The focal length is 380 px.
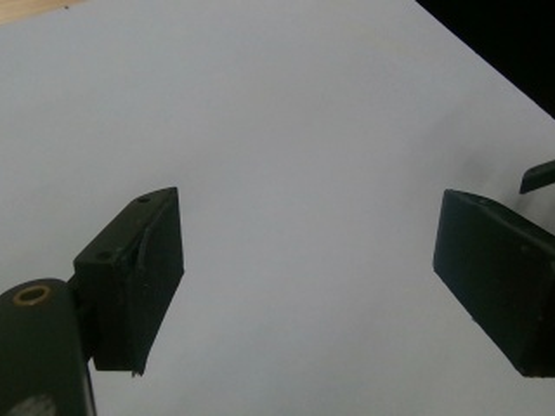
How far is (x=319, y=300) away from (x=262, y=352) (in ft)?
0.176

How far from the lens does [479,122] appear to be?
0.418m

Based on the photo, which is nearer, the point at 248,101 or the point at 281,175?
the point at 281,175

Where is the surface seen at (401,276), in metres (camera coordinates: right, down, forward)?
(0.095, 0.053, 0.291)

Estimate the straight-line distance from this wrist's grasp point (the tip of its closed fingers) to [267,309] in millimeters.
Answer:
146

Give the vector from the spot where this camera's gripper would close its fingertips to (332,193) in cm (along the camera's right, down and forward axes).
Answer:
(3.6, -1.4, 19.2)

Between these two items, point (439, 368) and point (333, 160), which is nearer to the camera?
point (439, 368)

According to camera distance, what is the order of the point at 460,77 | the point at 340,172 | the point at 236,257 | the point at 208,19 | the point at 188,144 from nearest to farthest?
the point at 236,257 → the point at 188,144 → the point at 340,172 → the point at 208,19 → the point at 460,77

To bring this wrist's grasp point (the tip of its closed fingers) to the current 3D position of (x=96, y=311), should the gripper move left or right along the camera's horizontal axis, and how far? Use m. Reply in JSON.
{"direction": "left", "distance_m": 0.041}

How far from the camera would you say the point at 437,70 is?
43.6 cm

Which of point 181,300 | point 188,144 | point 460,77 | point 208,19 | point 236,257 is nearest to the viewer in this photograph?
point 181,300

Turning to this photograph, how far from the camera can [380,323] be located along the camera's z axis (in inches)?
10.46

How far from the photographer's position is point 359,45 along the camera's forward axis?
1.334ft

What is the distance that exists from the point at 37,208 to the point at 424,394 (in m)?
0.275

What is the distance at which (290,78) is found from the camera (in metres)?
0.348

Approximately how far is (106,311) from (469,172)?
14.99 inches

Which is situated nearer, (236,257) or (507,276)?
(507,276)

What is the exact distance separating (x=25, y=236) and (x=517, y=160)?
1.496 feet

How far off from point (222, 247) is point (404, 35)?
0.353 metres

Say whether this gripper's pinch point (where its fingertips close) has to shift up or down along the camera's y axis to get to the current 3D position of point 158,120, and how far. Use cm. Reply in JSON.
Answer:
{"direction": "up", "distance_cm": 6.8}

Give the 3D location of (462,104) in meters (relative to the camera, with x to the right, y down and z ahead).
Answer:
(0.205, -0.115, 0.421)

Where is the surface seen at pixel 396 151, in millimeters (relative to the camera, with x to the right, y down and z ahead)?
(111, -53, 353)

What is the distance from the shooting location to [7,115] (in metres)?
0.244

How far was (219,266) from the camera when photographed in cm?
24.5

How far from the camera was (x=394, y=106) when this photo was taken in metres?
0.381

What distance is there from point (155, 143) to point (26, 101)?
0.089m

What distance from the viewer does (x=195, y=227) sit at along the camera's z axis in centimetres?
25.1
